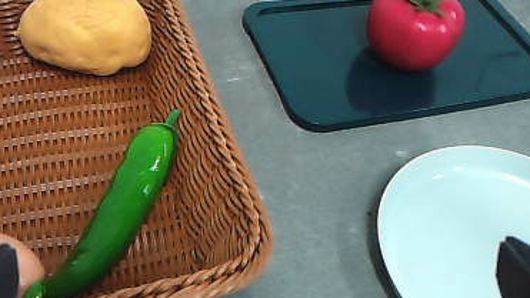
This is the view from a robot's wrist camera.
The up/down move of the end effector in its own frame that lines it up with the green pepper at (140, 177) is 11.3 centimeters down.
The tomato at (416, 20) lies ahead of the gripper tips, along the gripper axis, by 41.7 centimeters.
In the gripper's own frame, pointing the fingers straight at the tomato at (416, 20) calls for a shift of 12.7 centimeters right and 5.1 centimeters down.
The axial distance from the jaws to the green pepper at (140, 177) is 25.6 centimeters.
